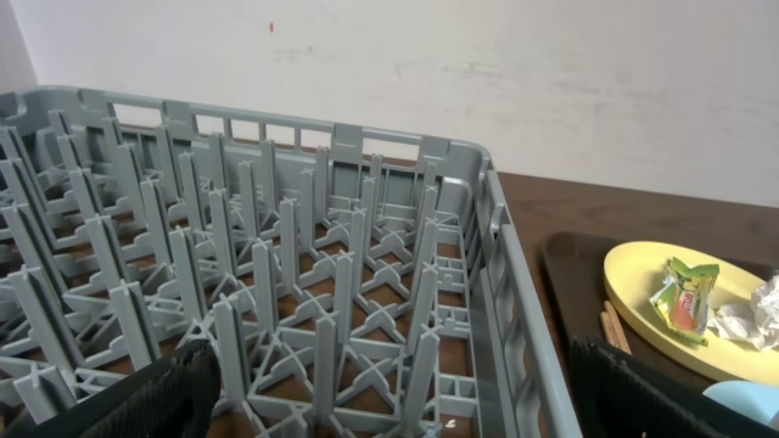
Question: To fix the centring error on the grey dish rack at x=258, y=229, should the camera be rotated right or left?
Answer: left

Question: Splitting the photo down the middle, which half would be wrong to throw away if the part of the grey dish rack at x=258, y=229 is needed, left or right?
Answer: left

